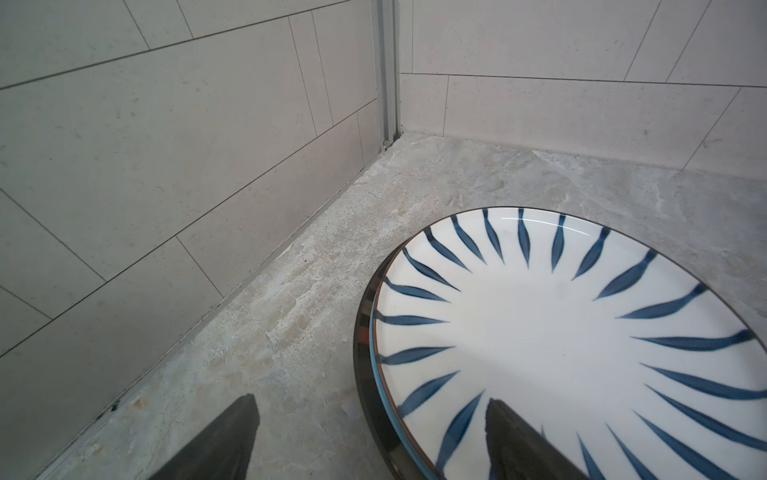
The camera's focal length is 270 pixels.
1. To grab the radial-striped plate located at 560,333, do I steer left or right?
right
2. How far in the gripper's pointing direction does the radial-striped plate located at 560,333 lie beyond the fingertips? In centimeters, please.
6.5
